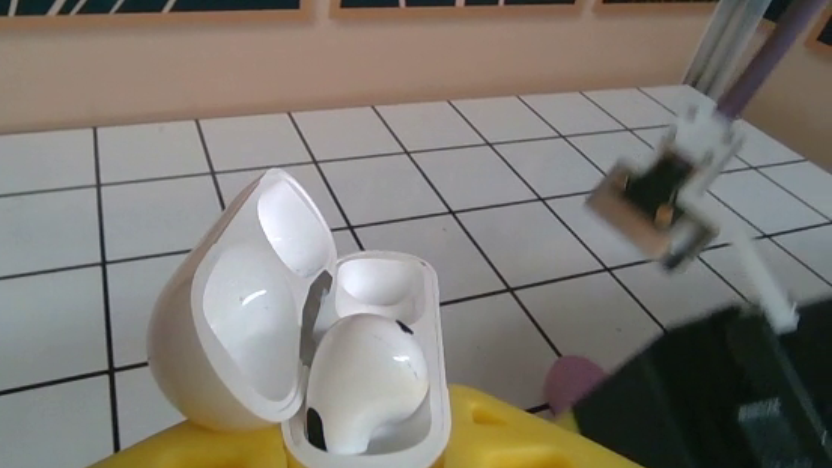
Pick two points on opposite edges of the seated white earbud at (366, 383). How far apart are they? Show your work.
Actual span ~ 1.5 cm
Edges: (309, 383), (428, 383)
Span in the image = 428 - 309 = 119 px
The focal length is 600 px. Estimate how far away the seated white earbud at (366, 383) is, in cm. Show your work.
Distance = focal length * actual span / span in the image = 600 * 1.5 / 119 = 7.6 cm
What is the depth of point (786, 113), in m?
0.785
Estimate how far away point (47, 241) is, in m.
0.457
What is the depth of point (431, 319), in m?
0.092
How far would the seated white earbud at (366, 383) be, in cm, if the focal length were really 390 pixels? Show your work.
Distance = focal length * actual span / span in the image = 390 * 1.5 / 119 = 4.9 cm
